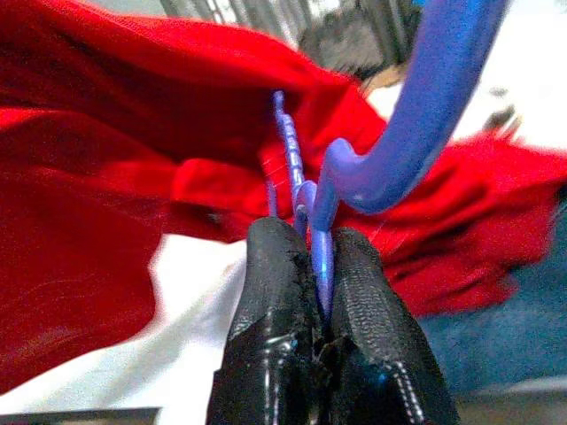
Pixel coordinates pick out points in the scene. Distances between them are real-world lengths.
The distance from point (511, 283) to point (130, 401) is 306 millimeters.
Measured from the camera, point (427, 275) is 221 millimeters away.
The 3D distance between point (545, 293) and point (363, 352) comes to 203 millimeters.
